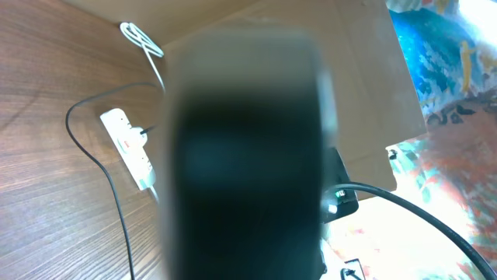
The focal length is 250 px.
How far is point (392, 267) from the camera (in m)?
2.332
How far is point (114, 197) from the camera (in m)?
0.531
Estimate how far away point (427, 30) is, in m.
2.123
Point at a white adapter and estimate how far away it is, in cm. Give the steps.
Pixel: (128, 140)
Edge pixels: (113, 108), (154, 182)
Apparent span = sqrt((154 - 113)**2 + (182 - 108)**2) = 85 px
Real span ~ 19.9 cm
Distance from the camera = focal length * real span / apparent span = 250 * 19.9 / 85 = 58.5 cm
